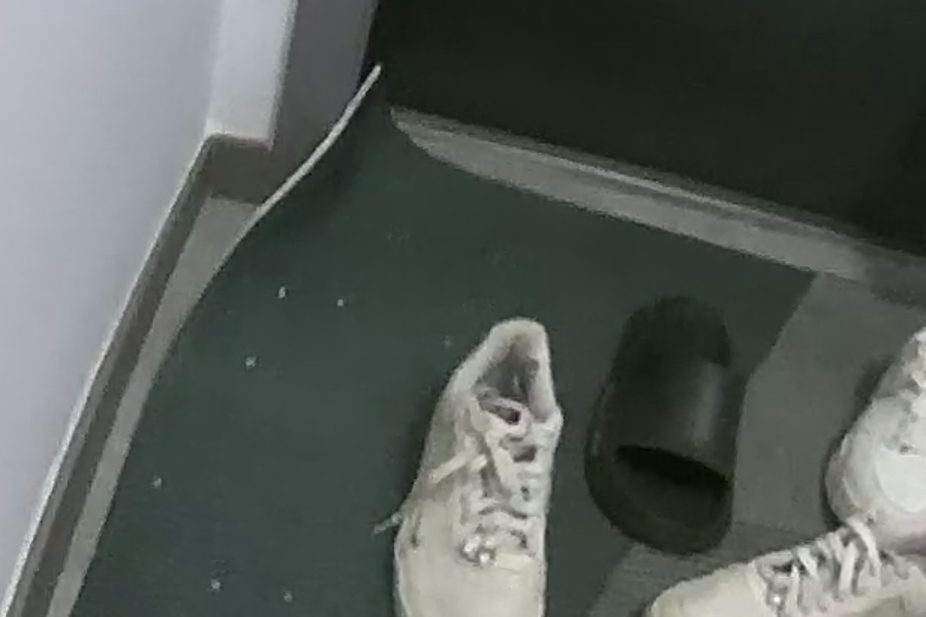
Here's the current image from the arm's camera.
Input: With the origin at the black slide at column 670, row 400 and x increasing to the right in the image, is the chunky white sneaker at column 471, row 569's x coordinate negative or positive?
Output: negative
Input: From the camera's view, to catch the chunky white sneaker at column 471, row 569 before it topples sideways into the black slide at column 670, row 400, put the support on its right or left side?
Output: right
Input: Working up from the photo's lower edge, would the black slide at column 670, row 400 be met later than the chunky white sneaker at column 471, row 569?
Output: yes
